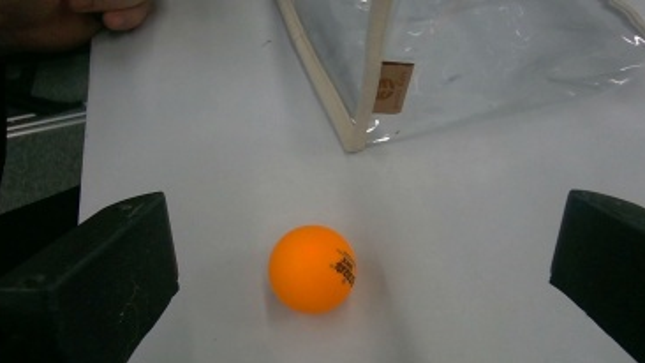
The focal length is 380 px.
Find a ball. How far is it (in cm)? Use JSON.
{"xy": [312, 268], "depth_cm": 16.0}
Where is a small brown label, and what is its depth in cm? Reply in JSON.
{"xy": [390, 85], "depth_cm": 20.2}
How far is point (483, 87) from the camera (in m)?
0.258
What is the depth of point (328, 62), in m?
0.274
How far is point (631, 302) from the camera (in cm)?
7.1
